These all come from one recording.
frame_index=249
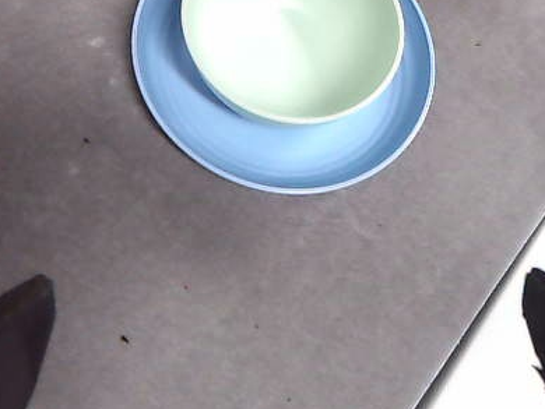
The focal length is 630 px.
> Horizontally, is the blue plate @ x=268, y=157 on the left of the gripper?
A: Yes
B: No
A: Yes
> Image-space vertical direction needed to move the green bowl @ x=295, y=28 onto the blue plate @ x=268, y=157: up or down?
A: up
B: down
B: down
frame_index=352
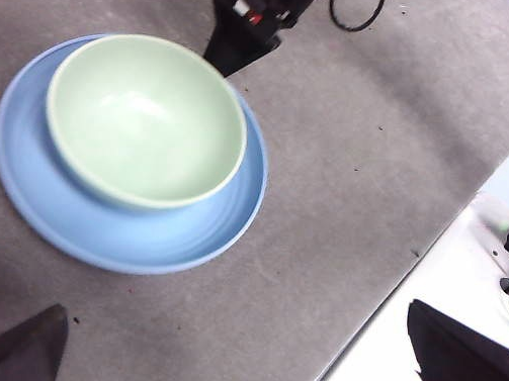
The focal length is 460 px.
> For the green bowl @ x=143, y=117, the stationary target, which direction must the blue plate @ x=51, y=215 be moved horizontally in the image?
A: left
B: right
B: right
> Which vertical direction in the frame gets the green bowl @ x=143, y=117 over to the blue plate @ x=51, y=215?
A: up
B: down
B: down
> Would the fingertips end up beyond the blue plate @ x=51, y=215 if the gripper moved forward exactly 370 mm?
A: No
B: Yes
B: Yes
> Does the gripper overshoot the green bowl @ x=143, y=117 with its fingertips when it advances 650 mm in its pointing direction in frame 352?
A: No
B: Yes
B: Yes
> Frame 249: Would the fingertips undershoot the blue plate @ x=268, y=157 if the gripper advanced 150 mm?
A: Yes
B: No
A: Yes
